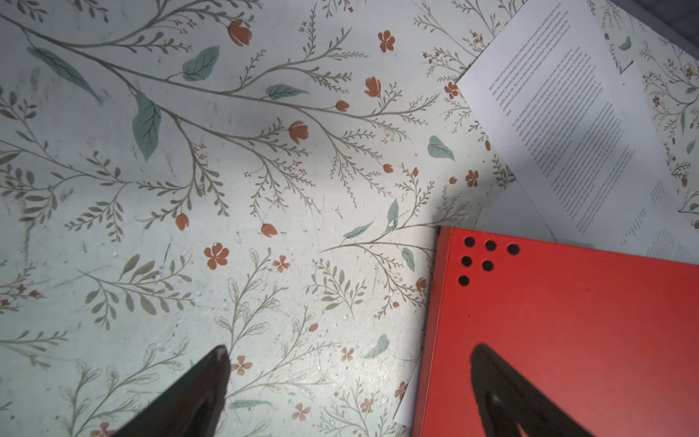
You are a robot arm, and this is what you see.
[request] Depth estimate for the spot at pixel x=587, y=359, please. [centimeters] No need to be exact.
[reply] Roughly 20 centimeters from the viewpoint.
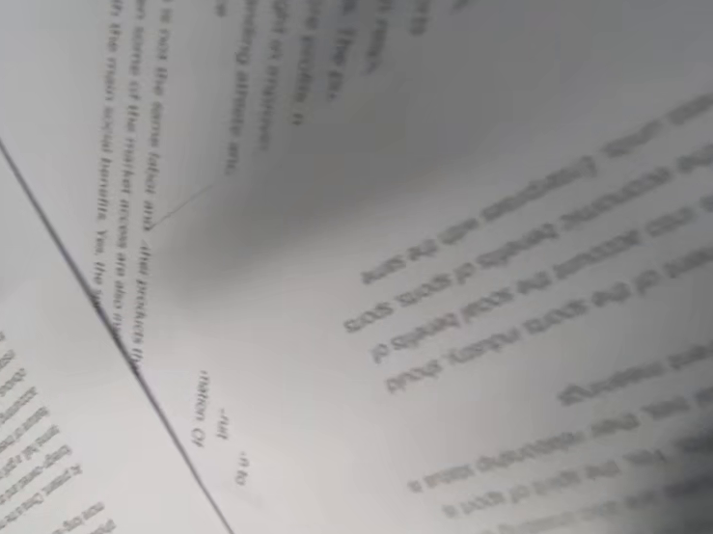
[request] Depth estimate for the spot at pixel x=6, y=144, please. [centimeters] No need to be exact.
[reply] Roughly 15 centimeters from the viewpoint.
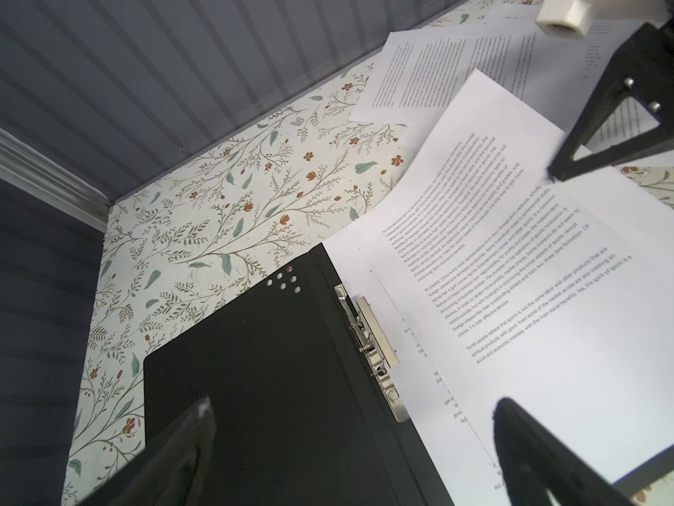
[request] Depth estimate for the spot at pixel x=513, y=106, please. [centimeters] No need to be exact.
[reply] Roughly 26 centimeters from the viewpoint.
